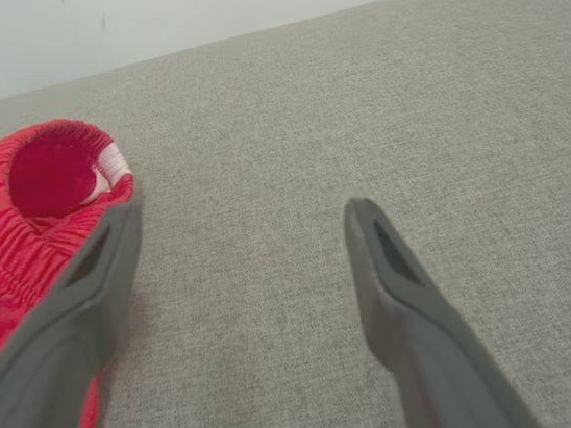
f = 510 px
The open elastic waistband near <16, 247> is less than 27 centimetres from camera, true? yes
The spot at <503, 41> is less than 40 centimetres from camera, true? yes
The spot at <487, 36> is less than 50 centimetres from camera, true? yes
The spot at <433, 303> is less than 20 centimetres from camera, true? yes
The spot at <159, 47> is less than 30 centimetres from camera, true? no
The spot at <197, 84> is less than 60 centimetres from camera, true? yes
